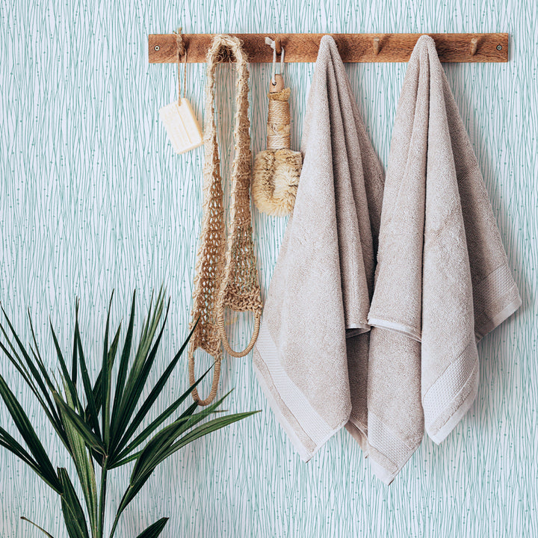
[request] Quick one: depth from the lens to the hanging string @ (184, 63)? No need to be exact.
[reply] About 1.3 metres.
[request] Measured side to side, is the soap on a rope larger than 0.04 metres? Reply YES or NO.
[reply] YES.
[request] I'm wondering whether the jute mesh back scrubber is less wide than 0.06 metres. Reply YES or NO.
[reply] NO.
